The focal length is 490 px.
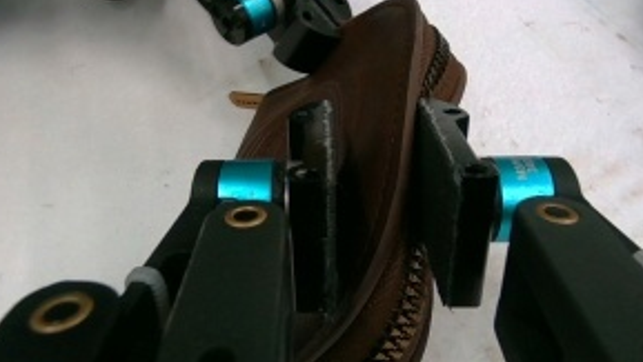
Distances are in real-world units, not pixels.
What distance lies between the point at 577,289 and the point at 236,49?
0.195m

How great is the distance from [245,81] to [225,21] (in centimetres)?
6.4

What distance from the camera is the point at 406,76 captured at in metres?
0.107

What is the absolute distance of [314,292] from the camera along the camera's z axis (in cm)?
8.8

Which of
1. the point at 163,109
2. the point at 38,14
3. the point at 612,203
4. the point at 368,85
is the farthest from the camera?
the point at 38,14

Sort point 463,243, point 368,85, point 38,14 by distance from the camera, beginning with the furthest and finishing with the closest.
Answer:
point 38,14 → point 368,85 → point 463,243

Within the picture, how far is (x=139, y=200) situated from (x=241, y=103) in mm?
57

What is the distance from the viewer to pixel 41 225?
17.5 cm

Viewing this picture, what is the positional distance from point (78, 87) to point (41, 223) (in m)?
0.070

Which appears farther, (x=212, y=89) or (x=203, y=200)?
(x=212, y=89)

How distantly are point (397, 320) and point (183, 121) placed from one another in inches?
5.44

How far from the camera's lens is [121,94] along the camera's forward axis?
211mm

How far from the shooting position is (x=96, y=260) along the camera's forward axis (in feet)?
0.541

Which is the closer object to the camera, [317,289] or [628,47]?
[317,289]

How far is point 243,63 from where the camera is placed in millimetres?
218

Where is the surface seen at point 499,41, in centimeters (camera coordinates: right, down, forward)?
(8.1, -6.4, 21.6)

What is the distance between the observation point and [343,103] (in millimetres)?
128

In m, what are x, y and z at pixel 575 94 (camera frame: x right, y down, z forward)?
(0.104, -0.036, 0.194)

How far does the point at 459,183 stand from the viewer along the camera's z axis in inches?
3.06

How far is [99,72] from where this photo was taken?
8.72 inches

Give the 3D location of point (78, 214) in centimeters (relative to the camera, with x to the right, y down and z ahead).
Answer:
(-8.7, 1.2, 17.7)

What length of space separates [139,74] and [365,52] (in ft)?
0.426

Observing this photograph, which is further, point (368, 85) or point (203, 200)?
point (368, 85)
